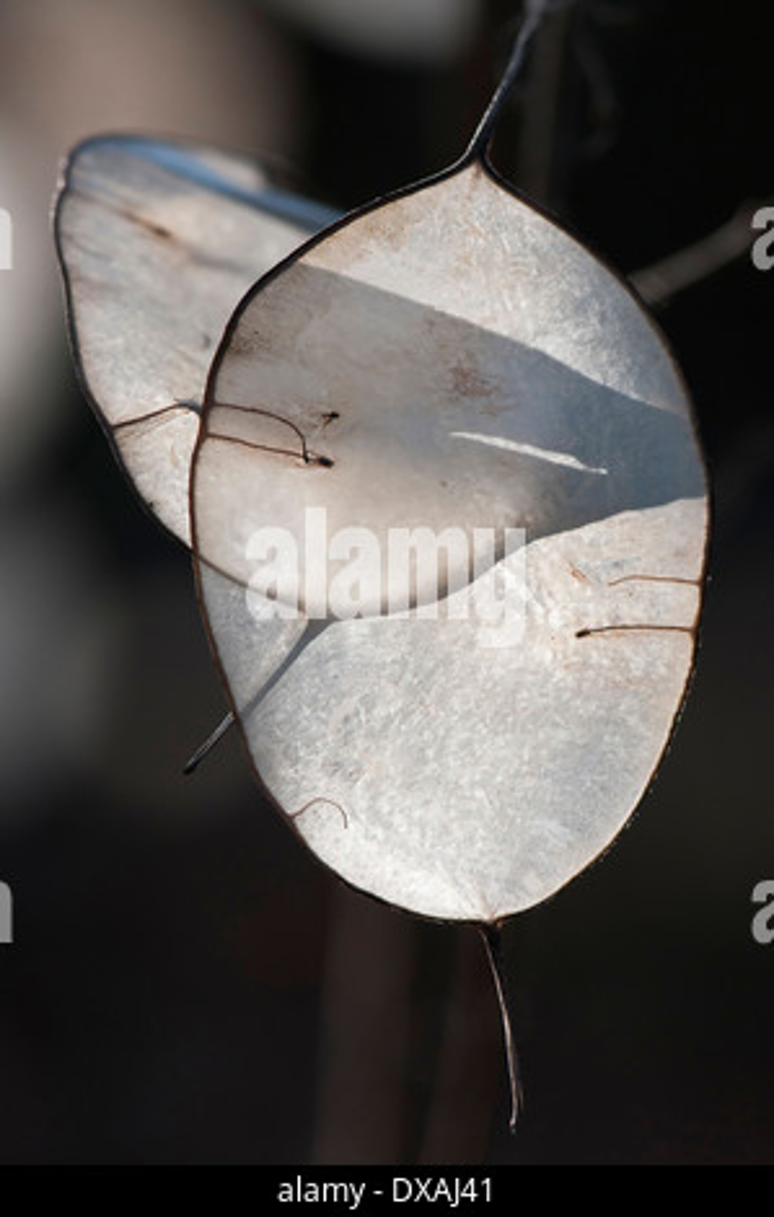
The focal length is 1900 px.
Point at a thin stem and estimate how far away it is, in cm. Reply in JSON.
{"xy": [506, 1016], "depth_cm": 10.8}
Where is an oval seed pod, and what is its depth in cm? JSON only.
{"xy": [449, 545], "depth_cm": 11.3}
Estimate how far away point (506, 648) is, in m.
0.11
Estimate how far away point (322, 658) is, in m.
0.11
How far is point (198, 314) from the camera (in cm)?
13.3
